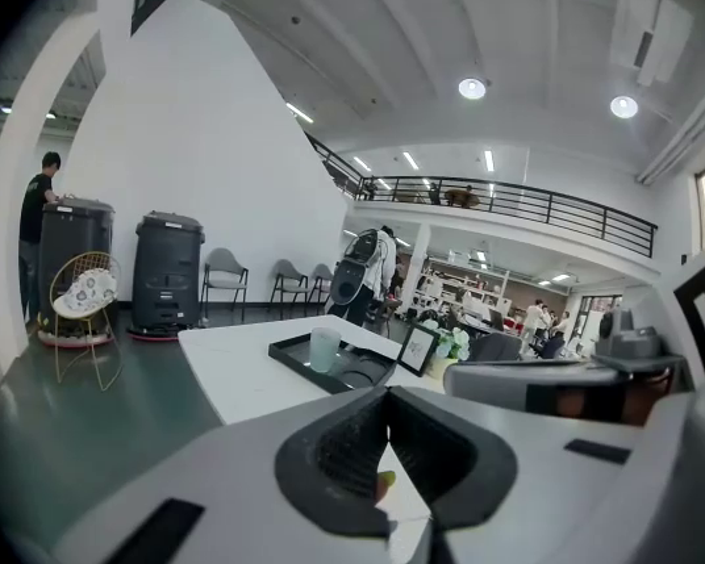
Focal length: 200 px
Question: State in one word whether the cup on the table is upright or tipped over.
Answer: Upright

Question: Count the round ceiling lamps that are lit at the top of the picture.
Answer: Two

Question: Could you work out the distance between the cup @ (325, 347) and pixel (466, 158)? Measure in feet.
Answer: roughly 23 feet

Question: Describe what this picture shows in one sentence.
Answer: A gripper's dark jaws are in front of a white table holding a black tray with a cup, a small frame and a plant, in a large open workspace with chairs, big dark machines and several people.

